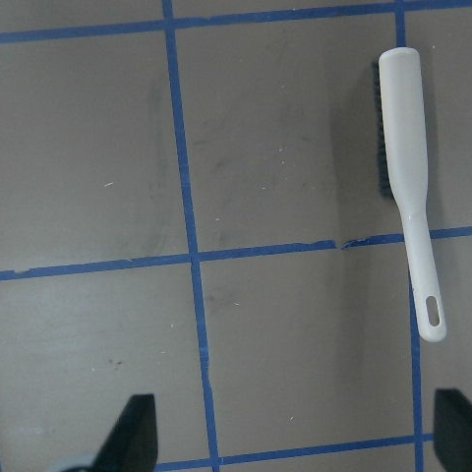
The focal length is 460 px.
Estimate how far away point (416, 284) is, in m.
0.429
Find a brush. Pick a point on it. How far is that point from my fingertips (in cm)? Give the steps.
Where the fingertips would meet: at (291, 401), depth ≈ 16.0 cm
Brush: at (400, 110), depth ≈ 42.5 cm
Ahead = object depth − fingertip depth = 42.5 − 16.0 = 26.5 cm
Right of the fingertips ≈ 12.2 cm
Down from the fingertips ≈ -17.6 cm
Distance = √(ahead² + right² + down²) = √(26.5² + 12.2² + (-17.6)²) = 34.1 cm
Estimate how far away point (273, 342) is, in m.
0.507
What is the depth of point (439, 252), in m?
0.502
